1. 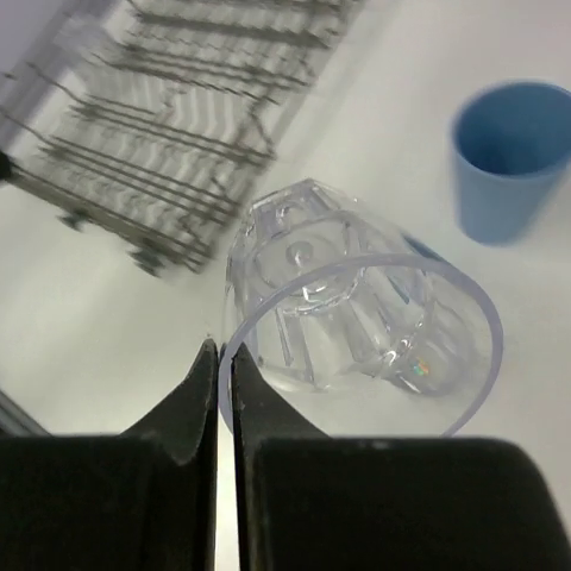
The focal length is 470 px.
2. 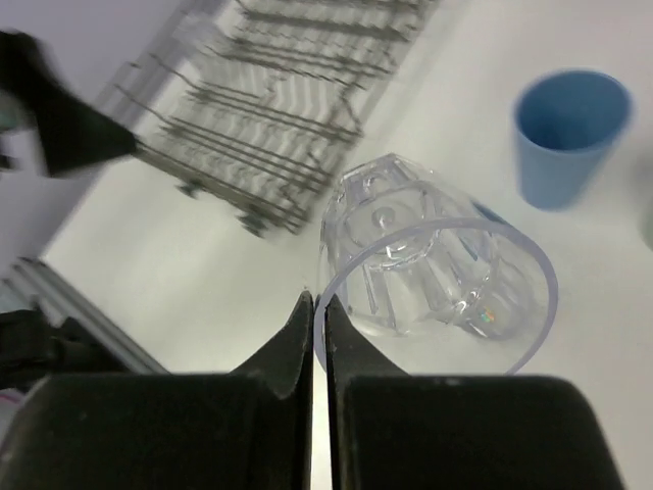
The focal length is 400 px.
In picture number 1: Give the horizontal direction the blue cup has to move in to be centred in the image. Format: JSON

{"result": "left"}

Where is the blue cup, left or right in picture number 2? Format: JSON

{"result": "right"}

